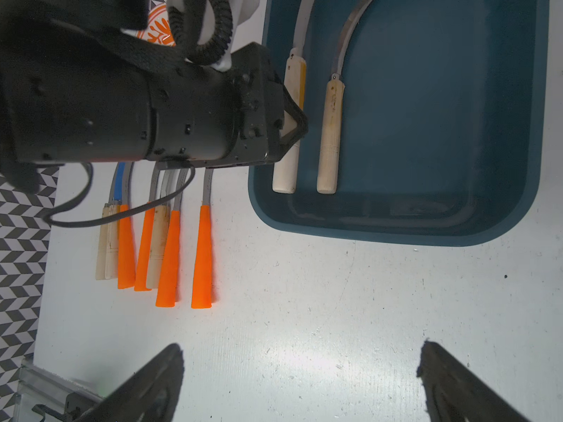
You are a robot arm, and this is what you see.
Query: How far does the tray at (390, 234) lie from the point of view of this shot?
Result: Somewhere near 199 millimetres.
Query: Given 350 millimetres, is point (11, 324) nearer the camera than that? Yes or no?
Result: no
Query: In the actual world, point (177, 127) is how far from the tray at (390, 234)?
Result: It comes to 175 millimetres.
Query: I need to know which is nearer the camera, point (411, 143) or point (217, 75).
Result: Point (217, 75).
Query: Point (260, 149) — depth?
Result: I'd say 157 millimetres.
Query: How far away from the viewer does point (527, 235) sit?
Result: 221 millimetres.
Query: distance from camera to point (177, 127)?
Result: Roughly 133 millimetres.
